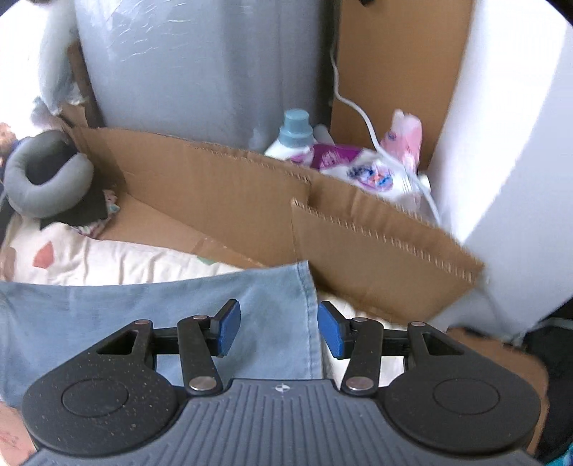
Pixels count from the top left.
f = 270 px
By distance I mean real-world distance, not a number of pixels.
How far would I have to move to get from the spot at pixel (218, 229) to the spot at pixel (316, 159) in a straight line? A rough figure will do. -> Roughly 22 centimeters.
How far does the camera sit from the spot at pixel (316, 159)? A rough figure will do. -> Roughly 34 centimeters.
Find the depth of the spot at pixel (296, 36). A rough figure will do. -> Roughly 34 centimeters.
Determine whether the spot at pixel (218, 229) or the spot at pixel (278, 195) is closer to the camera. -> The spot at pixel (278, 195).
